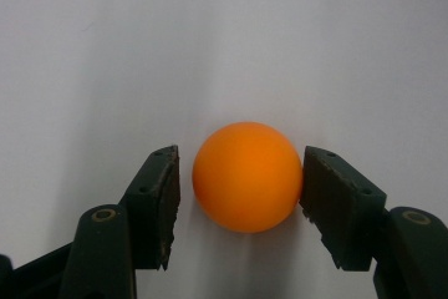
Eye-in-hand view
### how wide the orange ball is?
~0.034 metres

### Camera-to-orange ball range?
~0.084 metres

